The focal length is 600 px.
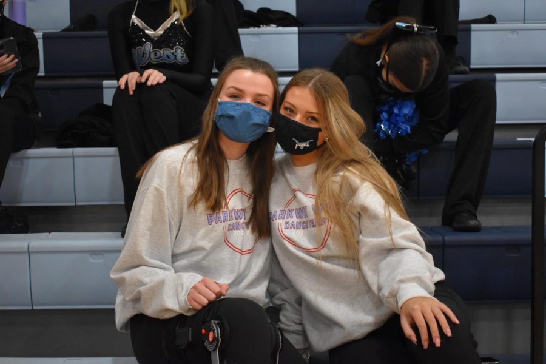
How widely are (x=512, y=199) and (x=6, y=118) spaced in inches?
74.7

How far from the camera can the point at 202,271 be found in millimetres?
1456

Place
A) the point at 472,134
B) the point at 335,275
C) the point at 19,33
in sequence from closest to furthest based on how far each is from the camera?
1. the point at 335,275
2. the point at 472,134
3. the point at 19,33

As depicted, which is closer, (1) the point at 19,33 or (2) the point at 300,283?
(2) the point at 300,283

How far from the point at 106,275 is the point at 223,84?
0.79m

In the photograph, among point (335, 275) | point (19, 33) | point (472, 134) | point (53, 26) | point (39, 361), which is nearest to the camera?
point (335, 275)

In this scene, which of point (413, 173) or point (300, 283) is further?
point (413, 173)

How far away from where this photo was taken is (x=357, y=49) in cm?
227

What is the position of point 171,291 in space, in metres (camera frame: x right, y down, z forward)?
(-0.22, 0.24, 1.29)

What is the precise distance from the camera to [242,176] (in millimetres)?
1523

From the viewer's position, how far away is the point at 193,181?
1.45 m

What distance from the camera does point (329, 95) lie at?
4.90 feet

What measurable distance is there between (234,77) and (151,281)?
55cm

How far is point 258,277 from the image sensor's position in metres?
1.50

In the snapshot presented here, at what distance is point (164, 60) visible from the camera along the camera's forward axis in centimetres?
223

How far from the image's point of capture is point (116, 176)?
2215 millimetres

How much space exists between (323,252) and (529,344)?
99 cm

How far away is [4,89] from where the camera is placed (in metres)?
2.42

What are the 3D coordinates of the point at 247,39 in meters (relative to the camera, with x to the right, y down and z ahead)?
(-0.12, -0.70, 2.93)

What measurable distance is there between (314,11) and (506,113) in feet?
4.35

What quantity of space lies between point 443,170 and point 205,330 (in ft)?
4.43

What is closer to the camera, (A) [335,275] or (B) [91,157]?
(A) [335,275]

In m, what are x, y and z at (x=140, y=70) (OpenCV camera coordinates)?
(-0.47, -0.40, 2.13)
